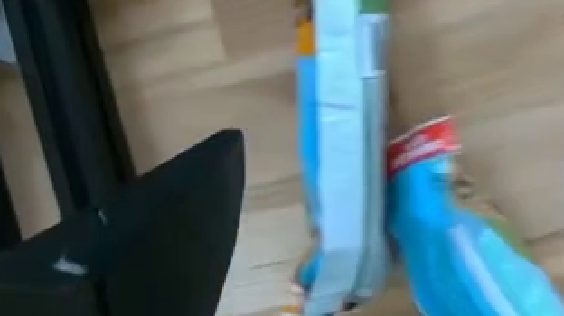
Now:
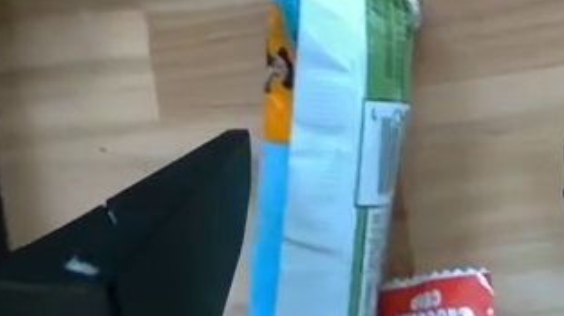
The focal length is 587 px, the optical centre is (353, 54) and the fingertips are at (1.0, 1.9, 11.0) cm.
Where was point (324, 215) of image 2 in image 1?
[342, 84]
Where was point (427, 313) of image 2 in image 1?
[417, 148]
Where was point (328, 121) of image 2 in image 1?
[337, 29]
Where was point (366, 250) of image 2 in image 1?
[371, 104]
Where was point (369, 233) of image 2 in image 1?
[372, 94]
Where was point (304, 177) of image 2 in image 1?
[328, 64]
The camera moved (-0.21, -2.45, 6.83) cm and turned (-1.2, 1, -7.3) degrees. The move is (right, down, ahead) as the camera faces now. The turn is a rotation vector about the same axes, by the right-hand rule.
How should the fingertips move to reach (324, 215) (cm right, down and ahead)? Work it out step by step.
Same point in image 1: (342, 84)
Lens distortion: small
Without the rotation = (342, 84) rotated by (1.2, -1, 7.3) degrees = (329, 69)
Shift in y = 69 − 215 = -146 px
Pixels from centre = 69 − 54 = 15 px
Depth = (focal length × move down − pixels from centre × move ahead) ÷ shift = (587 × (-2.45) − 15 × 6.83) ÷ (-146) = (-1438.15 − 102.45) ÷ (-146) = -1540.6 ÷ (-146) = 10.6 cm
Right of the camera = (x − centre x) × depth ÷ focal length = (324 − 353) × 10.6 ÷ 587 = -0.5 cm
Down from the camera = (y − centre y) × depth ÷ focal length = (215 − 54) × 10.6 ÷ 587 = 2.9 cm
From the fingertips = (right, down, depth) − fingertips = (-0.5, 2.9, 10.6) − (1.0, 1.9, 11.0) = (-1.5, 1.0, -0.4) cm
Would closing now pinch that exact spot? yes
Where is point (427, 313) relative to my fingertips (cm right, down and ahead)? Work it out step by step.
Same point in image 1: (417, 148)
Lens distortion: small
Without the rotation = (417, 148) rotated by (1.2, -1, 7.3) degrees = (395, 142)
Shift in y = 142 − 313 = -171 px
Pixels from centre = 142 − 54 = 88 px
Depth = (focal length × move down − pixels from centre × move ahead) ÷ shift = (587 × (-2.45) − 88 × 6.83) ÷ (-171) = (-1438.15 − 601.04) ÷ (-171) = -2039.19 ÷ (-171) = 11.9 cm
Right of the camera = (x − centre x) × depth ÷ focal length = (427 − 353) × 11.9 ÷ 587 = 1.5 cm
Down from the camera = (y − centre y) × depth ÷ focal length = (313 − 54) × 11.9 ÷ 587 = 5.3 cm
From the fingertips = (right, down, depth) − fingertips = (1.5, 5.3, 11.9) − (1.0, 1.9, 11.0) = (0.5, 3.4, 0.9) cm
Would closing now pinch that exact spot? no
